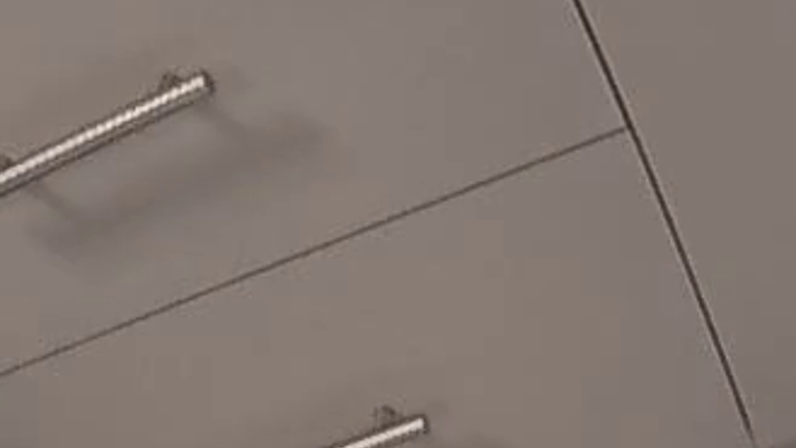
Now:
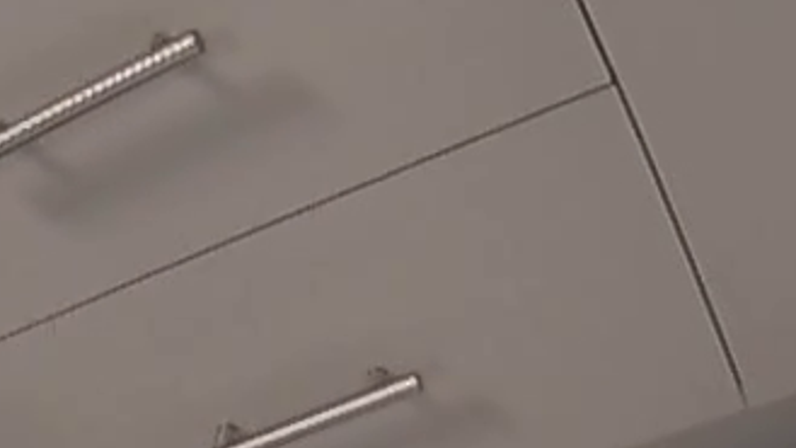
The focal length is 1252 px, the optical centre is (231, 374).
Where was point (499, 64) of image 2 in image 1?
[512, 106]
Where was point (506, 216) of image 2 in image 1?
[517, 258]
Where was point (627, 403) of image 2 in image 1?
[634, 444]
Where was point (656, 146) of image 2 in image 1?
[669, 190]
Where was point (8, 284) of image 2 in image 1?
[11, 319]
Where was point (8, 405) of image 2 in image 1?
[9, 439]
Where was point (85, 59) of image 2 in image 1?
[93, 96]
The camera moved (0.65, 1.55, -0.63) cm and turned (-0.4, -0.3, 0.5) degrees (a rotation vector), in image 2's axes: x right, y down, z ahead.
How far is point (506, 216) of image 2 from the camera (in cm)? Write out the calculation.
Same point in image 1: (517, 258)
Lens distortion: small
Without the rotation = (517, 258) rotated by (0.4, 0.3, -0.5) degrees = (523, 247)
Disparity in y = 247 - 216 = 31 px
Pixels from centre = 247 - 374 = -127 px
Depth = (focal length * move down - pixels from centre * move ahead) / disparity = (1252 * 1.55 - (-127) * (-0.63)) / 31 = (1940.6 - 80.01) / 31 = 1860.59 / 31 = 60.0 cm
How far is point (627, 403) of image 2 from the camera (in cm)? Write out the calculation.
Same point in image 1: (634, 444)
Lens distortion: too large to triangulate
Estimated depth: about 67.3 cm
